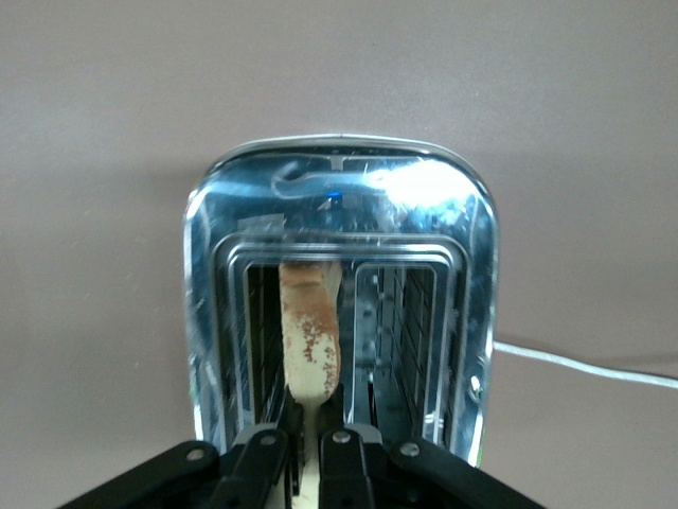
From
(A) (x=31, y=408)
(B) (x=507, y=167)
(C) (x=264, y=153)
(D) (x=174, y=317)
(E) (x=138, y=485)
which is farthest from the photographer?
(A) (x=31, y=408)

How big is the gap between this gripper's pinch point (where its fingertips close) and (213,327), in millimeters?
63

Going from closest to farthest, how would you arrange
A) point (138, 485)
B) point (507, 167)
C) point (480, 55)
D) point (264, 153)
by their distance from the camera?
point (138, 485) → point (264, 153) → point (480, 55) → point (507, 167)

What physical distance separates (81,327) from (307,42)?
333 mm

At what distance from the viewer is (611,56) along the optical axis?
324mm

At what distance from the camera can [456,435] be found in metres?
0.212

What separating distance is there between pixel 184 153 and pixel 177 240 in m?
0.077

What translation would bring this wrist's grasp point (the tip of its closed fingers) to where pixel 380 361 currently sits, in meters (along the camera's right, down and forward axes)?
(0.047, 0.036, 0.210)

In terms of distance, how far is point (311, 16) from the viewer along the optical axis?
32.0 cm

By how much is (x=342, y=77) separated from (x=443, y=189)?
0.655 ft

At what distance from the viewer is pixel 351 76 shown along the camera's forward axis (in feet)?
1.084

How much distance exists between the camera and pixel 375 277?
36.4cm

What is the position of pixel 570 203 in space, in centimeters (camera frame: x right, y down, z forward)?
(19.9, -4.6, 35.4)

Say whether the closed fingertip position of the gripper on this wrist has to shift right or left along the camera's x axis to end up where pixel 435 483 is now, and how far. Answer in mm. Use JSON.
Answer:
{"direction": "right", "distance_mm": 33}

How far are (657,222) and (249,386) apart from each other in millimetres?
370

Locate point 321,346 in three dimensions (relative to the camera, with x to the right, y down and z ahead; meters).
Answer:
(-0.007, 0.034, 0.153)

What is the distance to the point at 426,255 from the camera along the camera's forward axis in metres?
0.182

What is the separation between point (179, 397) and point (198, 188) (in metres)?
0.303

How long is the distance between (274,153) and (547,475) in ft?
1.462

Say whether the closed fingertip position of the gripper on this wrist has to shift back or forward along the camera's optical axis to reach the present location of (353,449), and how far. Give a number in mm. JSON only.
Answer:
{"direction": "back", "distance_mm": 52}

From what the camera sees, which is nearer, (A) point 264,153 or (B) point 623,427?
(A) point 264,153

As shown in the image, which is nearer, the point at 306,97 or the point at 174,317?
the point at 306,97

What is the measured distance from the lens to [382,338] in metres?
0.370

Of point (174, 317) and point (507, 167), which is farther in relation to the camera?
point (174, 317)

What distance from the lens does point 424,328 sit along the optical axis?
0.682 feet

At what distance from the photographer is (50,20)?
12.72 inches

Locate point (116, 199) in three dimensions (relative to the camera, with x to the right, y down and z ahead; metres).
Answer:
(-0.199, -0.050, 0.359)
